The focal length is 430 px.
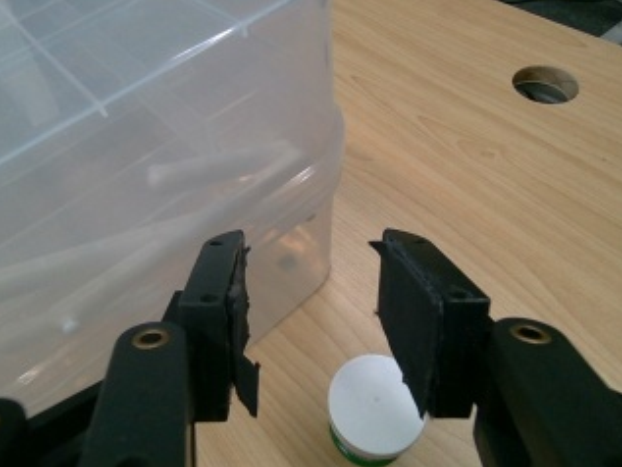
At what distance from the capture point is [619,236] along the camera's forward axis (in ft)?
0.92

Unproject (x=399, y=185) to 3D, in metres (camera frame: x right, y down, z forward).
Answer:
(0.062, -0.034, 0.311)

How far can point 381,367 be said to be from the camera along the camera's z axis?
7.22 inches

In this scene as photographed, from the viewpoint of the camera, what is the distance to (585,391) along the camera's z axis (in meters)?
0.06

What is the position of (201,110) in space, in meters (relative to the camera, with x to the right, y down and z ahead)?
(-0.034, -0.038, 0.131)

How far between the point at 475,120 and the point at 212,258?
309mm

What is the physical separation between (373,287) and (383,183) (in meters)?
0.09

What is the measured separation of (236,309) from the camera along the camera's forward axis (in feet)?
0.25

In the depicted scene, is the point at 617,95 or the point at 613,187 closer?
the point at 613,187

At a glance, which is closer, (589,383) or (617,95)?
(589,383)

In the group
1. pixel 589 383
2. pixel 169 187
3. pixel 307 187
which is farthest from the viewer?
pixel 307 187

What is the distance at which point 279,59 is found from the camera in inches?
5.57

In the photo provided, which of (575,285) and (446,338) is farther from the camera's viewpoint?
(575,285)

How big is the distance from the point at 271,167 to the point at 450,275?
0.10 meters

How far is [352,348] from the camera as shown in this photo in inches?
9.60

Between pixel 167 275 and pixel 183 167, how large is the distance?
0.04m

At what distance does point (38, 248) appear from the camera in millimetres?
116

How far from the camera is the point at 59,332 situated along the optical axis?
133 mm

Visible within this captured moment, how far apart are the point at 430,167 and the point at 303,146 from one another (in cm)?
17.5

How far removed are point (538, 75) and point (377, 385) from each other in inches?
12.96

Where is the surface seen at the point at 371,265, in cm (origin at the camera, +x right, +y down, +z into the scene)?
(3.8, 2.0, 27.4)

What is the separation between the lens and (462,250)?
27.8cm

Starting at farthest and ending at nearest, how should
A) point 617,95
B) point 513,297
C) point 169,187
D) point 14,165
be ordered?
point 617,95
point 513,297
point 169,187
point 14,165
